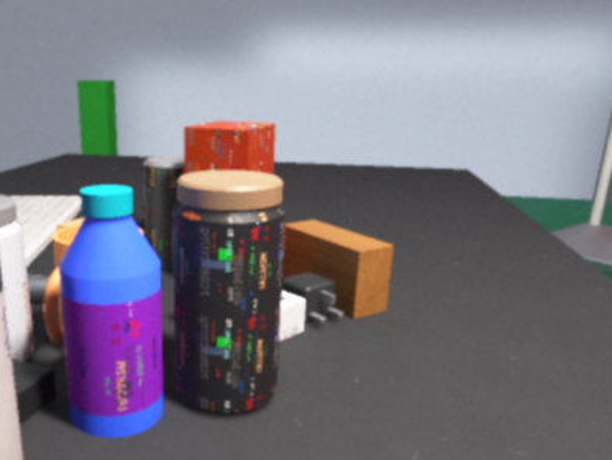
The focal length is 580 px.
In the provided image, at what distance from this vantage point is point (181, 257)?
0.350 metres

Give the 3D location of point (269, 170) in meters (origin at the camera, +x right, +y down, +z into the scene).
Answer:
(-0.042, -0.063, 0.632)

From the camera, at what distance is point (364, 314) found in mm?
550

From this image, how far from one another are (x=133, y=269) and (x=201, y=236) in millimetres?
44

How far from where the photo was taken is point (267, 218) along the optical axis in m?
0.344

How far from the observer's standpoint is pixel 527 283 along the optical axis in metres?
0.678

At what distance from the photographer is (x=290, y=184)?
3.977ft

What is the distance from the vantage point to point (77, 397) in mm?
331

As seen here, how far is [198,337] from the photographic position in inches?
13.91

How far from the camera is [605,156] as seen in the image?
1.927m

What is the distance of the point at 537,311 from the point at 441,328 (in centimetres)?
11.5

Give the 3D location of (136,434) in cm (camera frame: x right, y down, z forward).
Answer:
(-10.5, 12.7, 33.9)

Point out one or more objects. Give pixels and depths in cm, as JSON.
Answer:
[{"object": "bottle", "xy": [111, 318], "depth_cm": 31.5}, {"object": "jar", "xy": [227, 289], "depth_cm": 34.3}]
